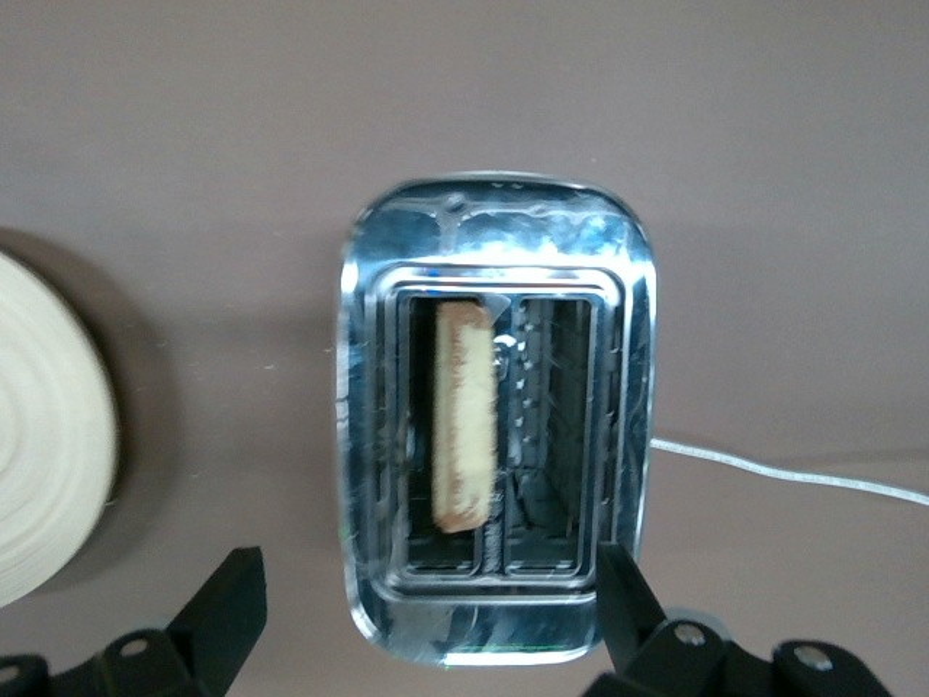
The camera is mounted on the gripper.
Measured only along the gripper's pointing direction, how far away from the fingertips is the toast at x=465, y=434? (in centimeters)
That'd be 7.1 centimeters.
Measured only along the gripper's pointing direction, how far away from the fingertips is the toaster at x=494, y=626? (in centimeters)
That'd be 11.2 centimeters.
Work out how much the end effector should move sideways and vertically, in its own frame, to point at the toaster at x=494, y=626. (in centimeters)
Go 2.5 centimeters to the right and 9.5 centimeters down.
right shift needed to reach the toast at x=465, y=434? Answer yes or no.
Yes.
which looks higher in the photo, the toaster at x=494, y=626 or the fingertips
The fingertips are higher in the photo.
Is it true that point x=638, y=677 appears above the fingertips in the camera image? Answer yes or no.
No.
